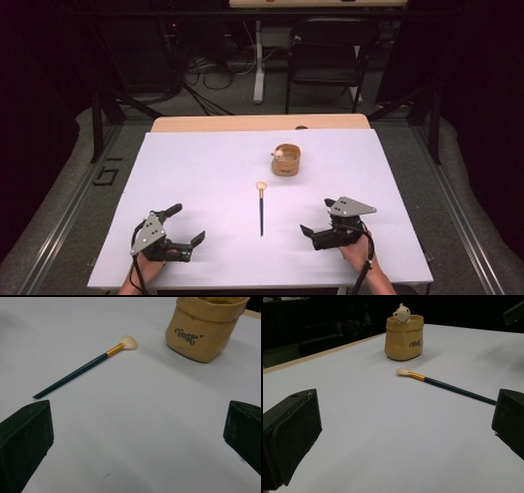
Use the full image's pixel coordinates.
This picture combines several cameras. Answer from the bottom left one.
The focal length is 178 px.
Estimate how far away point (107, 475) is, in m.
0.142
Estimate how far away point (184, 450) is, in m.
0.155
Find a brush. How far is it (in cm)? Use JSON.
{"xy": [81, 370], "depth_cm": 22.4}
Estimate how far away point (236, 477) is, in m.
0.138
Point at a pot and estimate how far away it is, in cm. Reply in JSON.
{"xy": [205, 329], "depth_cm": 20.6}
